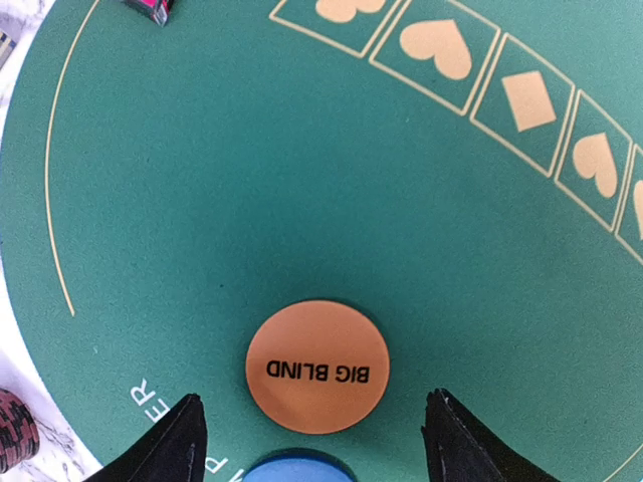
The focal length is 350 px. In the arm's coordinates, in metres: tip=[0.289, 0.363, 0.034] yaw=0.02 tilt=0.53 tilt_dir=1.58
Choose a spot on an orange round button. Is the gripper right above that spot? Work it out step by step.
Orange round button: at (316, 367)
Spot straight below the gripper: (316, 393)
Gap right in the picture: about 0.000 m
Gap up in the picture: about 0.010 m
Picture right, in the arm's axes = (cos(yaw), sin(yaw)) = (cos(0.02), sin(0.02)) = (1.000, 0.020)
Picture up, in the arm's axes = (-sin(yaw), cos(yaw)) = (-0.020, 1.000)
Move = gap right * picture right + gap up * picture up = 0.000 * (1.000, 0.020) + 0.010 * (-0.020, 1.000) = (0.000, 0.010) m
Target = tip + move = (0.289, 0.363) + (0.000, 0.010) = (0.289, 0.373) m
Length of the move = sqrt(0.000^2 + 0.010^2) = 0.010 m
Lined up (within 0.02 m)? 0.010 < 0.02, so yes
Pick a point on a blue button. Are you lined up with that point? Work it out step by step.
Blue button: at (296, 470)
Spot straight below the gripper: (316, 393)
Gap right in the picture: about -0.008 m
Gap up in the picture: about -0.034 m
Picture right, in the arm's axes = (cos(yaw), sin(yaw)) = (cos(0.02), sin(0.02)) = (1.000, 0.020)
Picture up, in the arm's axes = (-sin(yaw), cos(yaw)) = (-0.020, 1.000)
Move = gap right * picture right + gap up * picture up = -0.008 * (1.000, 0.020) + (-0.034) * (-0.020, 1.000) = (-0.007, -0.034) m
Target = tip + move = (0.289, 0.363) + (-0.007, -0.034) = (0.282, 0.329) m
Length of the move = sqrt((-0.007)^2 + (-0.034)^2) = 0.035 m
Lined up (within 0.02 m)? 0.035 >= 0.02, so no
